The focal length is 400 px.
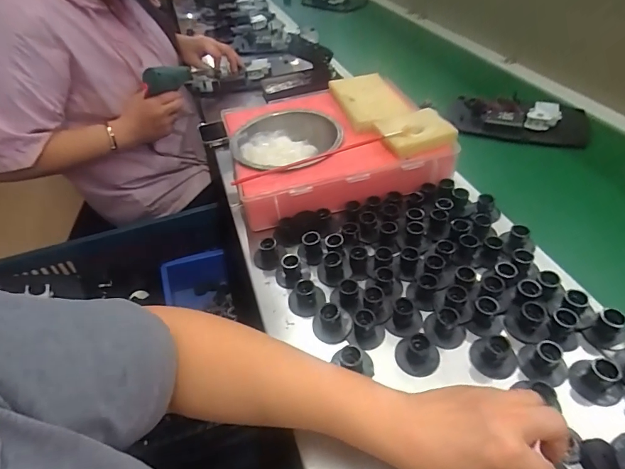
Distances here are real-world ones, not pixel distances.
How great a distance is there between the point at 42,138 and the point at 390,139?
533 mm

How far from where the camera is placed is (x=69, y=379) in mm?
230

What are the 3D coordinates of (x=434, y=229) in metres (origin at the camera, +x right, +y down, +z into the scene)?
(0.156, -0.006, 0.506)

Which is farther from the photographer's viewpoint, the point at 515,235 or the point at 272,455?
the point at 272,455

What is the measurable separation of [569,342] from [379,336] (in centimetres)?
18.4

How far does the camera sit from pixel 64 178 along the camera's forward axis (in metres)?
0.734

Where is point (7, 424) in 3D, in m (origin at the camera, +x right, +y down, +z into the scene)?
(-0.142, 0.088, 0.184)

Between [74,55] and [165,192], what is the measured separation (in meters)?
0.291

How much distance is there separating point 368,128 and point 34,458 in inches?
20.00

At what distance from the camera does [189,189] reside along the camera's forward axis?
0.846 meters

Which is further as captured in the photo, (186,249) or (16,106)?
(186,249)

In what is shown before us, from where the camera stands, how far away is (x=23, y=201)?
75.4 cm

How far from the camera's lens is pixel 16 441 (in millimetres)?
185

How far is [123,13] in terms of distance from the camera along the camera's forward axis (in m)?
0.669

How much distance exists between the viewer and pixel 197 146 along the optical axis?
0.866 meters

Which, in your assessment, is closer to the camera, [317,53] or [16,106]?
[16,106]

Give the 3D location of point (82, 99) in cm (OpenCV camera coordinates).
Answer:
(-39.0, -22.9, 67.0)

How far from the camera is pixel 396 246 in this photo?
493 millimetres

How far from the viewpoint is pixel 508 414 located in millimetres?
279

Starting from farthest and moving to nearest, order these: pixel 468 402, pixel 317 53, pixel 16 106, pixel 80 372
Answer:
1. pixel 317 53
2. pixel 16 106
3. pixel 468 402
4. pixel 80 372

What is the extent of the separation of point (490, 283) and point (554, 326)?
70 mm

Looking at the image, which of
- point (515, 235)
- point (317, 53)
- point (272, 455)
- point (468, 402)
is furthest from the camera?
point (317, 53)

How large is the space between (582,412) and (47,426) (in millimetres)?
428
